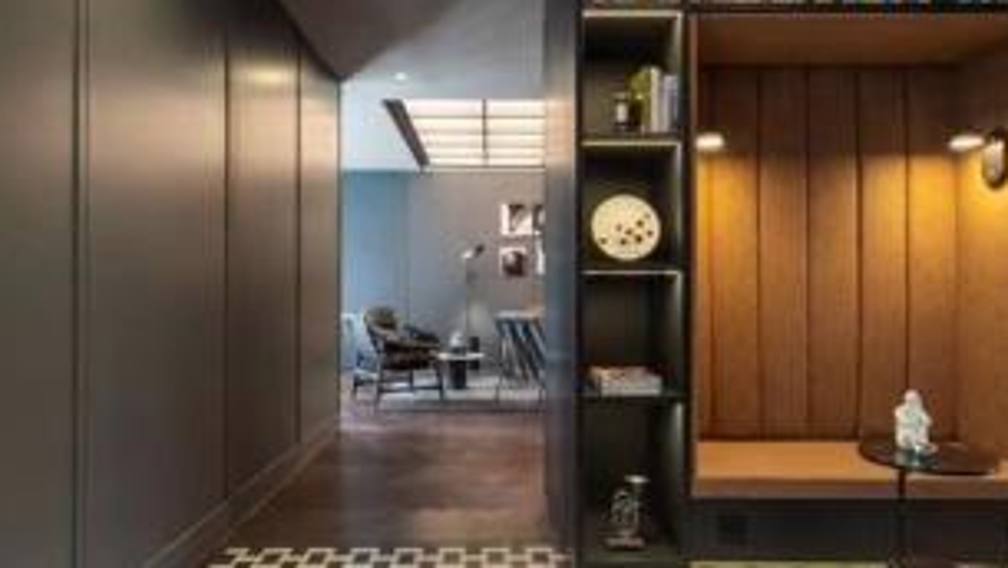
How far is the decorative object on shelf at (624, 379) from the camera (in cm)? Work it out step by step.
Edges: (587, 381), (663, 381)
Real span: about 30.8 cm
Span in the image = 663 - 587 = 76 px
Focal length: about 830 px
Depth = focal length * real span / span in the image = 830 * 30.8 / 76 = 336.4 cm
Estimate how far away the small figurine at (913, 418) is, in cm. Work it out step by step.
Edges: (910, 388), (915, 455)
Real span: about 23.9 cm
Span in the image = sqrt((915 - 910)^2 + (455 - 388)^2) = 67 px
Depth = focal length * real span / span in the image = 830 * 23.9 / 67 = 296.1 cm
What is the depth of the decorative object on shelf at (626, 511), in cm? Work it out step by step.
Edges: (629, 473), (624, 549)
Real span: about 31.1 cm
Span in the image = sqrt((629 - 624)^2 + (549 - 473)^2) = 76 px
Depth = focal length * real span / span in the image = 830 * 31.1 / 76 = 339.6 cm
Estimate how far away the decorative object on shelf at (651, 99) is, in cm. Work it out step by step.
Edges: (654, 65), (654, 133)
Real span: about 28.2 cm
Span in the image = 133 - 65 = 68 px
Depth = focal length * real span / span in the image = 830 * 28.2 / 68 = 344.2 cm
